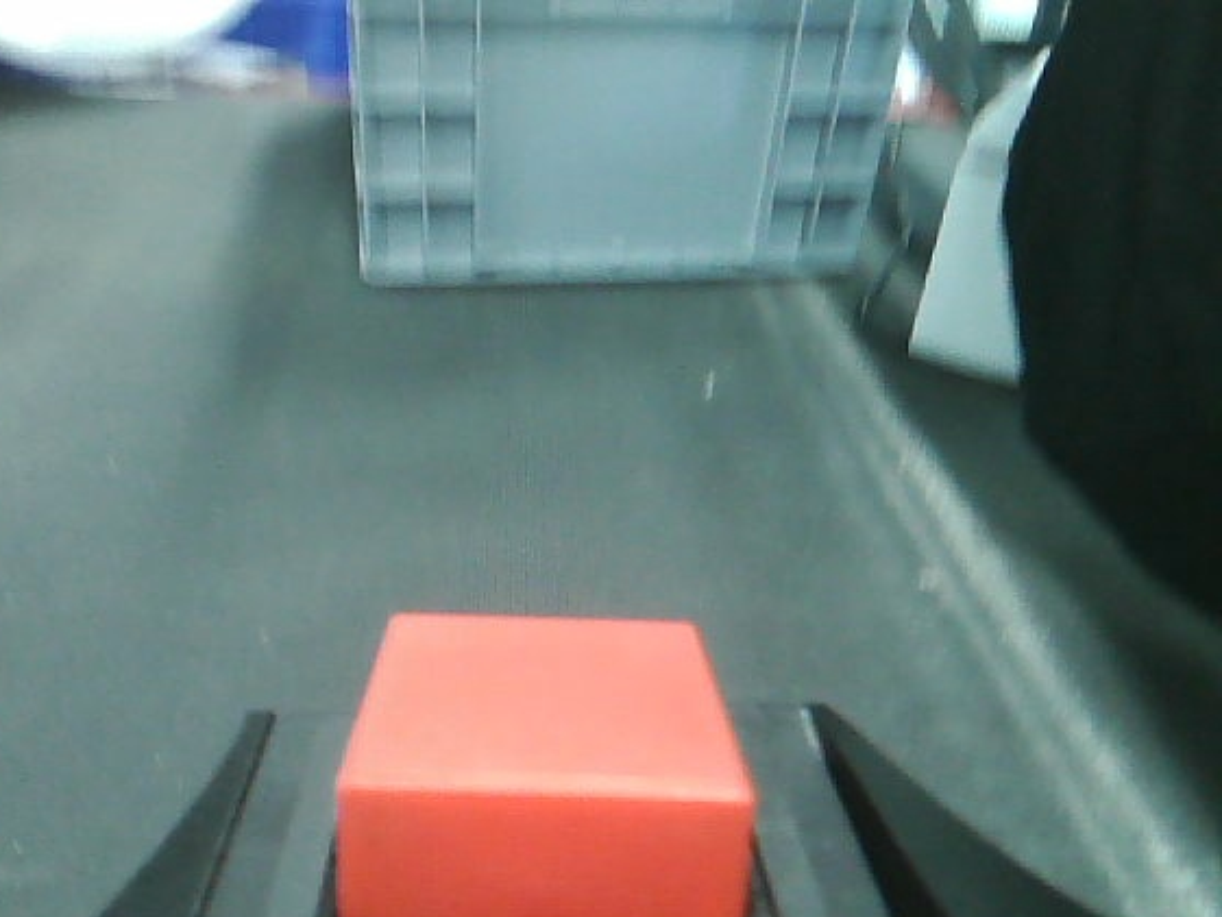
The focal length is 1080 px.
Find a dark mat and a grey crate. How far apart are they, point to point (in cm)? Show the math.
Dark mat: at (114, 547), depth: about 52.0 cm
Grey crate: at (624, 142), depth: about 76.9 cm
Difference across the image: about 38.3 cm
Depth difference = 76.9 - 52.0 = 24.9 cm
Total distance = sqrt(difference across the image^2 + depth difference^2) = sqrt(38.3^2 + 24.9^2) = 45.7 cm
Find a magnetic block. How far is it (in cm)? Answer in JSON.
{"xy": [545, 874], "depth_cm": 9.2}
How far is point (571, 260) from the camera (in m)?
0.811
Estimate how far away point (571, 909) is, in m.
0.092
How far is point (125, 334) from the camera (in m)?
0.715
